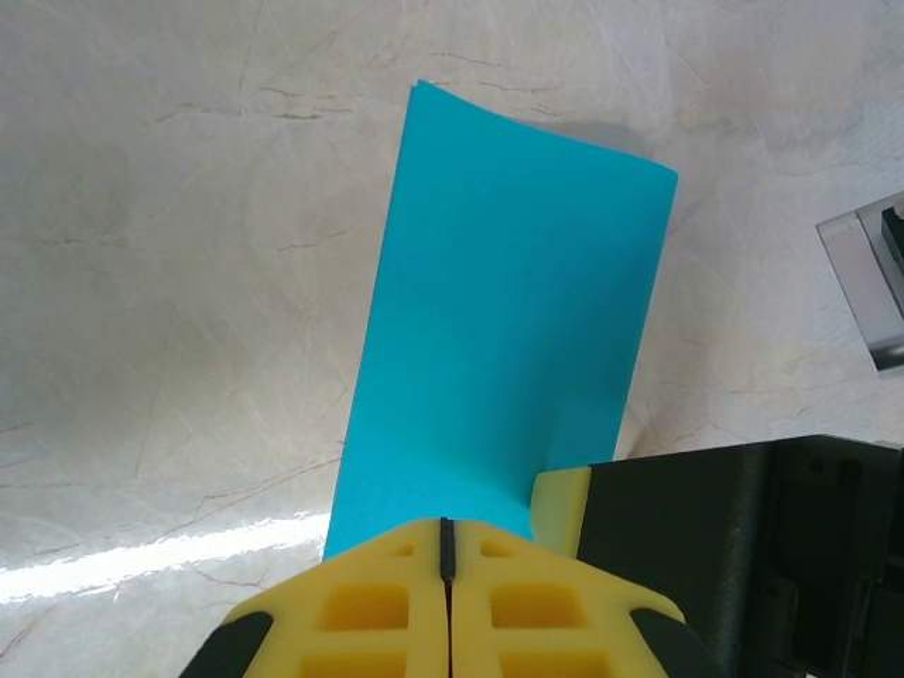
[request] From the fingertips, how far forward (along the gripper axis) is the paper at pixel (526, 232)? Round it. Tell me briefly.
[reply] 9 centimeters from the fingertips.
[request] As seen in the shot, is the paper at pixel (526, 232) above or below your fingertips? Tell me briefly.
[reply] The paper at pixel (526, 232) appears above the fingertips in the shot.
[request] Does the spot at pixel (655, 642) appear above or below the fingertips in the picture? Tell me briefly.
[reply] In the picture, the spot at pixel (655, 642) is below the fingertips.
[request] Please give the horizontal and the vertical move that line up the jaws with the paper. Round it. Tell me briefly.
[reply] It needs 2 centimeters right and 3 centimeters up.
